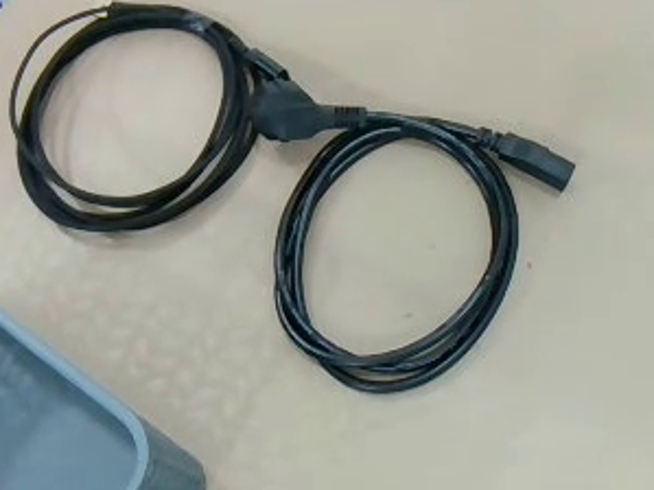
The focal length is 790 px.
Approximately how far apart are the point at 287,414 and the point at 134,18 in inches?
11.50

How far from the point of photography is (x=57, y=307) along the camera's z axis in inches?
18.50

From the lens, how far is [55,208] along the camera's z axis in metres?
0.479

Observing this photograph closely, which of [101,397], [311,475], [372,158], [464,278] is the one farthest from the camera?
[372,158]

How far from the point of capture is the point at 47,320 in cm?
46.8

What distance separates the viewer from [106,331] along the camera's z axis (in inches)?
18.13

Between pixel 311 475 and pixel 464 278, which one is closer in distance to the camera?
pixel 311 475

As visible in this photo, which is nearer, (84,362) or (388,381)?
(388,381)

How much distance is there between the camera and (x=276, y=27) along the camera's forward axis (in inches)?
20.53

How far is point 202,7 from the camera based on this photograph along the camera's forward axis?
0.536m

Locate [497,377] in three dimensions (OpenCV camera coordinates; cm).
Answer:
(9.4, 7.2, 42.3)

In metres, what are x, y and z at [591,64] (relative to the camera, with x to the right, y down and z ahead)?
(0.169, -0.120, 0.485)

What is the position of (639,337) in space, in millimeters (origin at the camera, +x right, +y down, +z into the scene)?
(177, 50, 420)

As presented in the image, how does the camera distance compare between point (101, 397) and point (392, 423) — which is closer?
point (101, 397)

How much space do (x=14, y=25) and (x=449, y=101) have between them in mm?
329

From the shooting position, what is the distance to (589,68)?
0.483m

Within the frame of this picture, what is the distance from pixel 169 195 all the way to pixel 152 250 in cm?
3.5

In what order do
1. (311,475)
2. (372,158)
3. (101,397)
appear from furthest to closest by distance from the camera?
(372,158), (311,475), (101,397)

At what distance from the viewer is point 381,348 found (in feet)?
1.432

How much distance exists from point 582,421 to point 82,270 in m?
0.311

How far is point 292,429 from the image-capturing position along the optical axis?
42.6 cm

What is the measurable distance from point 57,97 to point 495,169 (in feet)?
0.982

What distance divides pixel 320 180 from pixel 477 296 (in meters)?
0.116
